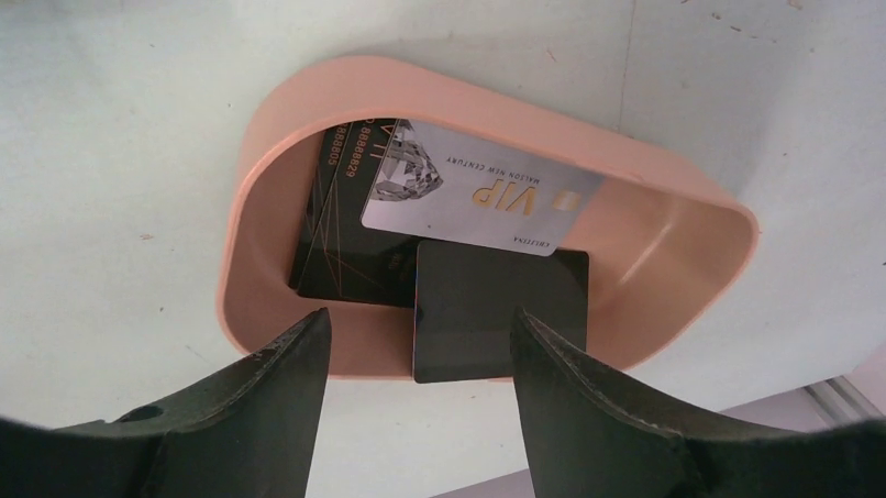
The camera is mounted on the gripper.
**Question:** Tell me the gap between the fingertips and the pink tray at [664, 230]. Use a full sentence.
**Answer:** The gap from the gripper tips to the pink tray is around 5.2in.

